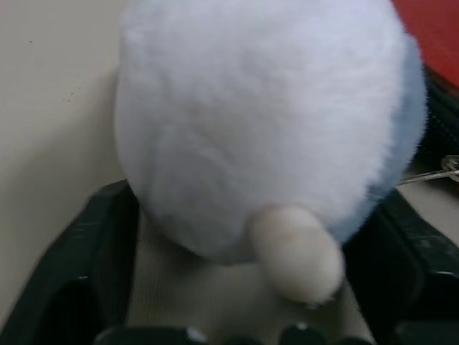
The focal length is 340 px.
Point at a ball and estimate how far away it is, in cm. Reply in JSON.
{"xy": [268, 112], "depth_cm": 5.6}
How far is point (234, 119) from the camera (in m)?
0.06
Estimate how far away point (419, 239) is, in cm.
6.5
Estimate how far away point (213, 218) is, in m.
0.06
